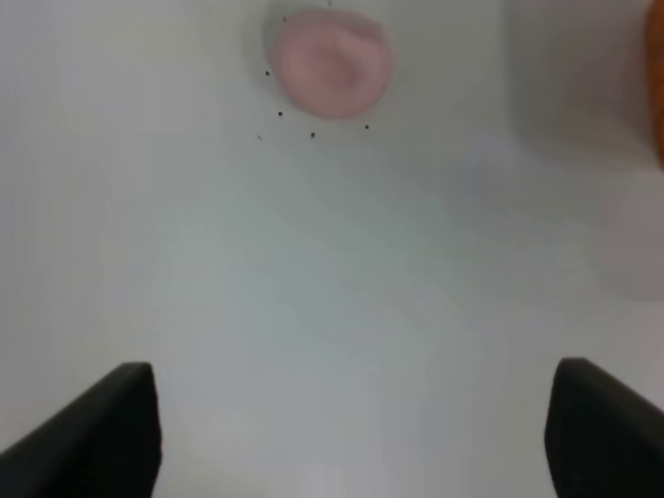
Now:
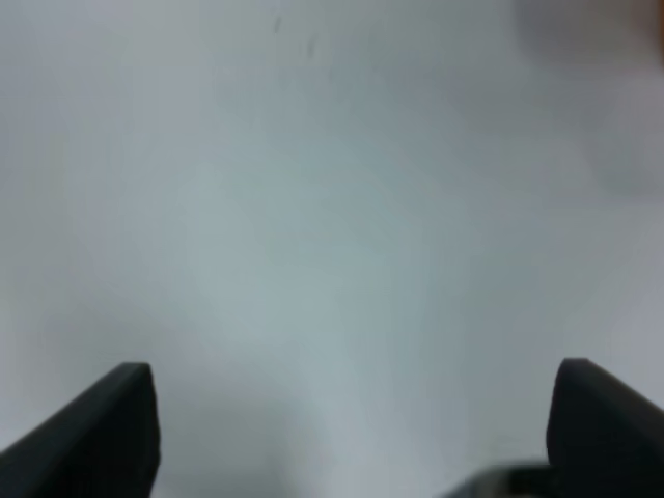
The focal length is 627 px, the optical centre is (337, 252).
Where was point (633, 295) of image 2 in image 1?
[646, 383]
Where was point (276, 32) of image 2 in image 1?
[286, 113]
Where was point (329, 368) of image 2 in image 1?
[329, 456]
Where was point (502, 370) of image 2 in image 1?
[514, 463]
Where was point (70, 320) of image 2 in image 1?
[56, 395]
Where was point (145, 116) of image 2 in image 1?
[153, 188]
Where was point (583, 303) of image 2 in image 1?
hidden
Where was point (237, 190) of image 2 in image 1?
[240, 263]
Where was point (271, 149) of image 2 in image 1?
[277, 224]
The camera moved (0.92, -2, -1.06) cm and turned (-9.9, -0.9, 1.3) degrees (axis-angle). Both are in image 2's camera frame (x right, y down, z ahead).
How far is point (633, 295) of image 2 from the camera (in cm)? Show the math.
Same point in image 1: (646, 383)
Lens distortion: small
Corrected for the turn = (646, 383) rotated by (9.9, 0.9, -1.3) degrees = (654, 266)
Disparity in y = 266 - 295 = -29 px
Pixels from centre = 266 - 252 = 14 px
Depth = (focal length * move down - pixels from centre * move ahead) / disparity = (627 * (-2) - 14 * (-1.06)) / (-29) = (-1254 - (-14.84)) / (-29) = -1239.16 / (-29) = 42.7 cm
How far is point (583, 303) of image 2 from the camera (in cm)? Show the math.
Same point in image 1: hidden, so can't triangulate
Depth ≈ 42.0 cm
